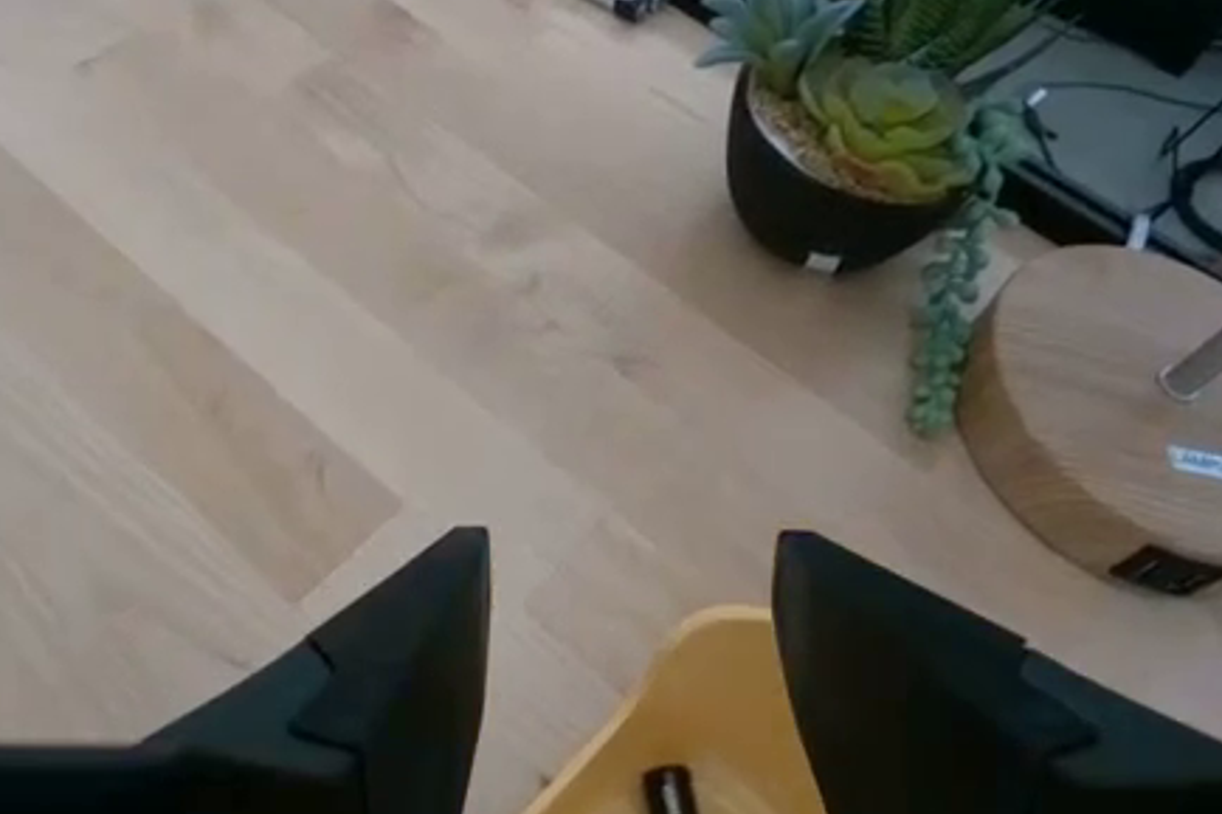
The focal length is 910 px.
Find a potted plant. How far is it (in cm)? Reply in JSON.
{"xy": [874, 145], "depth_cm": 31.3}
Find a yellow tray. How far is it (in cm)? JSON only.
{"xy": [705, 719], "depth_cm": 24.8}
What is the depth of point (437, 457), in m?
0.311
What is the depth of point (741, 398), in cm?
34.4
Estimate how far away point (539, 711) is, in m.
0.270
